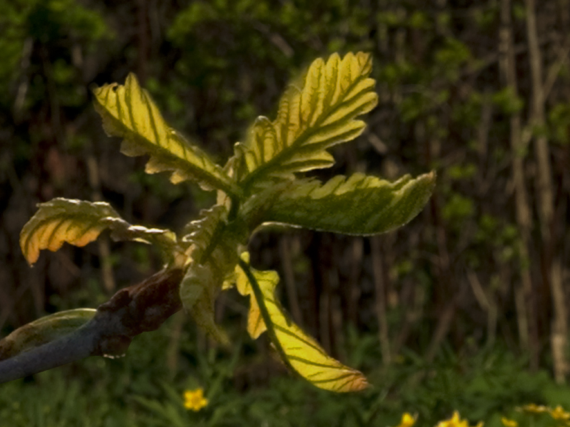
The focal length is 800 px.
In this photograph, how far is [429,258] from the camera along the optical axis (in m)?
4.91

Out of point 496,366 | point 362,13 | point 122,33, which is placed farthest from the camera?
point 122,33

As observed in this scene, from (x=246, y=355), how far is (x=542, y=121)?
2471 millimetres

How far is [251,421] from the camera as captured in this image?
2.93 m

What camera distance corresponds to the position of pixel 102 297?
15.4 ft

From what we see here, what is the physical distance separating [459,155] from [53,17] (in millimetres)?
2698

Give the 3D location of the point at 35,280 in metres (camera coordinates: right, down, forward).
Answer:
(-1.72, 0.46, 5.54)

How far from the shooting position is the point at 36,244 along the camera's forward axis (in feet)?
2.87

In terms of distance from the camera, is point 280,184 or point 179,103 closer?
point 280,184

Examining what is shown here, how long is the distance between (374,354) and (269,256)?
36.2 inches

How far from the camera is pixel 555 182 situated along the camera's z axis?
498cm

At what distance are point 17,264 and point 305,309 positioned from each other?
2.12 m

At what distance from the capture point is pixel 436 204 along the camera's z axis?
4887 mm

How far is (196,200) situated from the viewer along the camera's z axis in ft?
16.3

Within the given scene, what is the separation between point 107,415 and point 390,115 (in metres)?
2.86

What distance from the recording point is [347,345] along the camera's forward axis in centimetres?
500

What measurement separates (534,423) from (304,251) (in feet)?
8.61

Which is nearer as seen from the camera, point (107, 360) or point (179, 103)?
point (107, 360)

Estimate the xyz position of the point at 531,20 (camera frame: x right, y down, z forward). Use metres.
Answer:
(1.51, -1.18, 4.92)

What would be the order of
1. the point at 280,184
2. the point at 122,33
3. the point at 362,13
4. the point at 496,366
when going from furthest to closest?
the point at 122,33 > the point at 362,13 > the point at 496,366 > the point at 280,184

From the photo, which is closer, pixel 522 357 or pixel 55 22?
pixel 522 357

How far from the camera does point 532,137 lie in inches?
195

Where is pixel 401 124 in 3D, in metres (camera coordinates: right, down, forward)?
(0.74, -0.57, 5.11)
